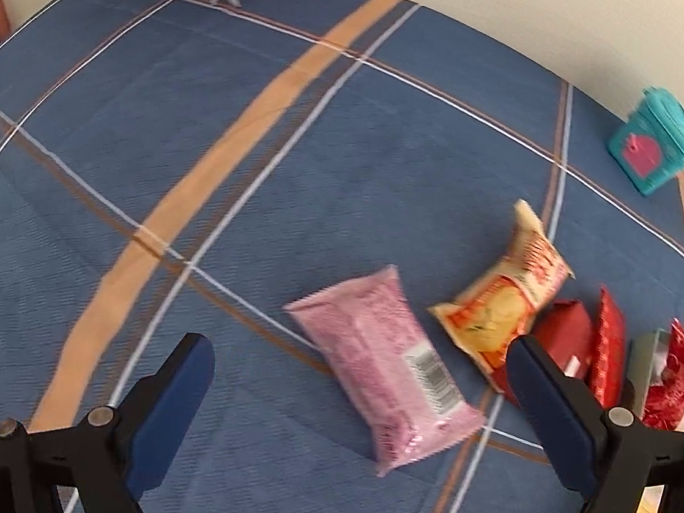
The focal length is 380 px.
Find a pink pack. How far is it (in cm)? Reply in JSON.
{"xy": [360, 322], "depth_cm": 17.6}
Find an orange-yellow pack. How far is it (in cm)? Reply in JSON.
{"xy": [497, 309], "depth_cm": 19.3}
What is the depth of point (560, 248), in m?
0.26
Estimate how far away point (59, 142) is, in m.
0.22
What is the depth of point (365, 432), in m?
0.18
